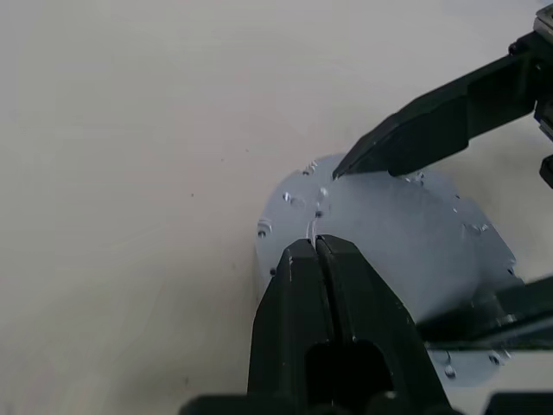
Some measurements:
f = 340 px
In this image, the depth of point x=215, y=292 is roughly 12.7 centimetres.
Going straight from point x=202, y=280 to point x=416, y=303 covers 7.6 centimetres.
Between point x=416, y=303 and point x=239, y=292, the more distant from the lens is point x=239, y=292.
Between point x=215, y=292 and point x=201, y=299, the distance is 0.6 centimetres.
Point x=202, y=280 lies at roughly 12.9 centimetres from the camera.
